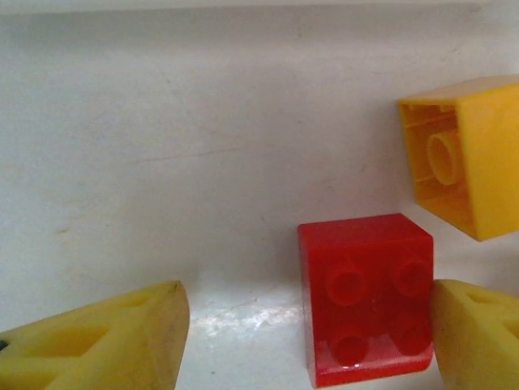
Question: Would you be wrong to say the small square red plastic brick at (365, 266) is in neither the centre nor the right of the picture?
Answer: yes

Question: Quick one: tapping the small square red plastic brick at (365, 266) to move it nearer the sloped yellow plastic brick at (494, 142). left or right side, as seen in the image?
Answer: left

